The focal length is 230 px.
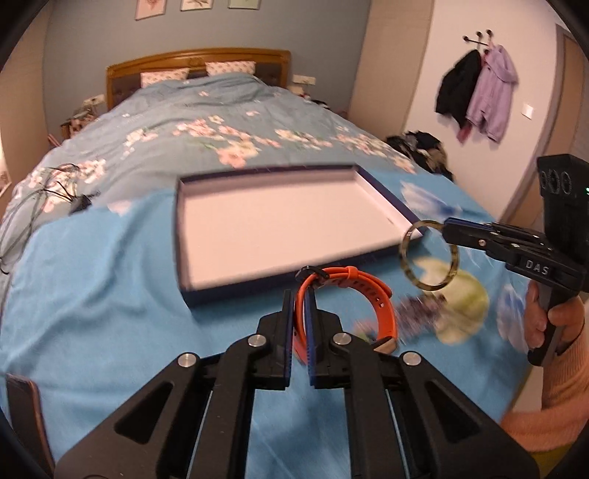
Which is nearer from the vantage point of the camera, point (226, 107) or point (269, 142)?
point (269, 142)

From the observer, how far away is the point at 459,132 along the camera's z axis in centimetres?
121.1

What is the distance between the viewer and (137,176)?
15.74 inches

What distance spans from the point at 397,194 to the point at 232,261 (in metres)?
0.315

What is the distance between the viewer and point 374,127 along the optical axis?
6.818ft

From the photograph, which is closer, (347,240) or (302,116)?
(347,240)

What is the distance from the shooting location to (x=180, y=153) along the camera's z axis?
469 millimetres

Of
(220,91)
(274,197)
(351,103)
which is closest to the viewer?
(274,197)

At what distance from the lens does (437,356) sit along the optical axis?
0.552 feet

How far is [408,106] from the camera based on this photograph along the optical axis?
161.7cm

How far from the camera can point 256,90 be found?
56.84 inches

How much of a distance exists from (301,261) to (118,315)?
19.3cm

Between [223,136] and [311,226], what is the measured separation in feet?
1.602

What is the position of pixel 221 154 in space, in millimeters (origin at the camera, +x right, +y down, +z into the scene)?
(-184, -199, 502)

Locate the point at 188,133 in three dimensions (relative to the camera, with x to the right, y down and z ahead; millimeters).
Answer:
(-314, -301, 554)

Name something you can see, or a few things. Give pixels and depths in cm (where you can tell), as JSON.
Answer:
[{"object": "blue bedspread", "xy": [110, 295], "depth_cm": 15.8}, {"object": "mottled bangle", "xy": [429, 254]}, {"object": "open box", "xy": [280, 224], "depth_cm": 27.4}, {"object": "orange watch band", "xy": [346, 306]}]

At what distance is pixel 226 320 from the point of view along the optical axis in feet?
0.577

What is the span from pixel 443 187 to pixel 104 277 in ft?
2.163
